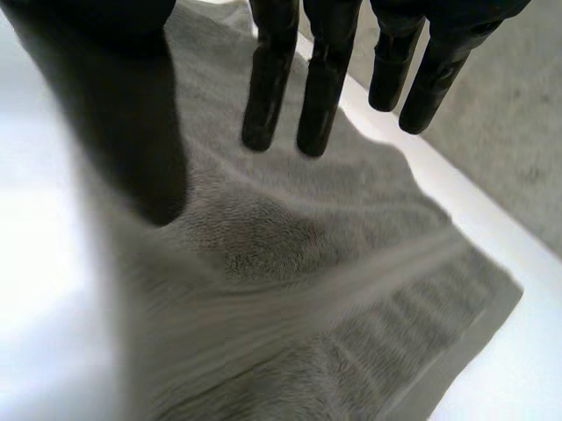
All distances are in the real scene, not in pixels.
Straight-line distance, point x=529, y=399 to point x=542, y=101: 18 in.
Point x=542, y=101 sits 22 in from the camera.
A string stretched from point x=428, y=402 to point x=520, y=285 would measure 10 in.
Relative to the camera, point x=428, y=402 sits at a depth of 10 in.
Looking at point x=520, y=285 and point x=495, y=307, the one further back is point x=520, y=285.
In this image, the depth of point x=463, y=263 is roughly 16 in.
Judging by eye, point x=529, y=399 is 11 in from the camera.
